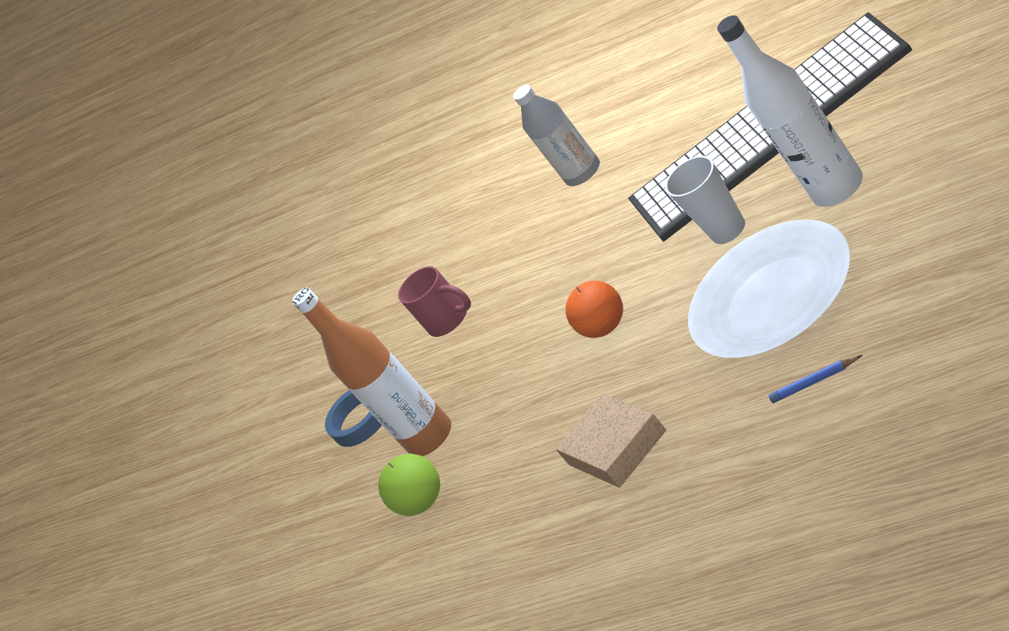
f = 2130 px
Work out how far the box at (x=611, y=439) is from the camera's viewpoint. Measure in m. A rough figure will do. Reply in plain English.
About 2.7 m.
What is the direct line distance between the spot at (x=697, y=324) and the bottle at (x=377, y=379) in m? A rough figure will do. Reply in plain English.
I get 0.4 m.
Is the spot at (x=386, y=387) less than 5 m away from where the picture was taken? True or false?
true
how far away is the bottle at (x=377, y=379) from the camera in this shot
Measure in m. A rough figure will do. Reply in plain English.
Estimated at 2.9 m.
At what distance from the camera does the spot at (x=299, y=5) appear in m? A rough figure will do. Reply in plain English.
It's about 4.2 m away.
